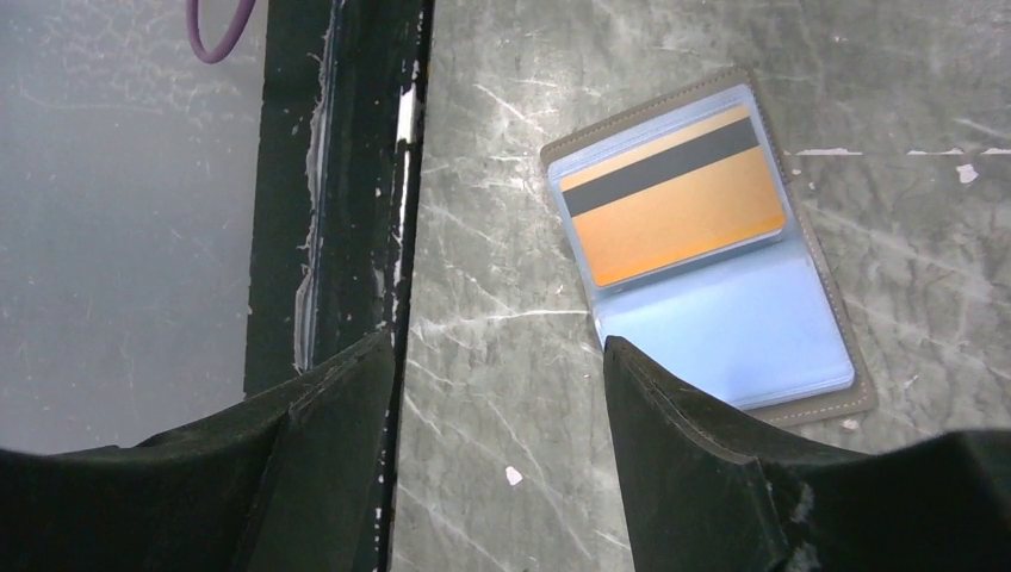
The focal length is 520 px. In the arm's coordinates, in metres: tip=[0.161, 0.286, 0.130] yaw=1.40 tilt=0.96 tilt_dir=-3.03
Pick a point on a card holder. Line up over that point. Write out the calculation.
Card holder: at (704, 268)
Where the gripper would land: (595, 329)
Offset right in the picture ≈ 0.053 m
Offset up in the picture ≈ 0.027 m
Picture right, in the arm's axes = (cos(yaw), sin(yaw)) = (cos(1.40), sin(1.40)) = (0.170, 0.985)
Picture up, in the arm's axes = (-sin(yaw), cos(yaw)) = (-0.985, 0.170)
Move = offset right × picture right + offset up × picture up = 0.053 × (0.170, 0.985) + 0.027 × (-0.985, 0.170) = (-0.018, 0.057) m
Target = tip + move = (0.161, 0.286) + (-0.018, 0.057) = (0.143, 0.343) m
Length of the move = √((-0.018)² + 0.057²) = 0.060 m
Already lined up (within 0.02 m)? 0.060 ≥ 0.02, so no
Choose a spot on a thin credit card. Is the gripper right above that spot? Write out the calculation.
Thin credit card: at (675, 201)
Where the gripper would land: (595, 329)
Offset right in the picture ≈ 0.042 m
Offset up in the picture ≈ 0.057 m
Picture right, in the arm's axes = (cos(yaw), sin(yaw)) = (cos(1.40), sin(1.40)) = (0.170, 0.985)
Picture up, in the arm's axes = (-sin(yaw), cos(yaw)) = (-0.985, 0.170)
Move = offset right × picture right + offset up × picture up = 0.042 × (0.170, 0.985) + 0.057 × (-0.985, 0.170) = (-0.049, 0.051) m
Target = tip + move = (0.161, 0.286) + (-0.049, 0.051) = (0.112, 0.337) m
Length of the move = √((-0.049)² + 0.051²) = 0.071 m
Lined up (within 0.02 m)? 0.071 ≥ 0.02, so no
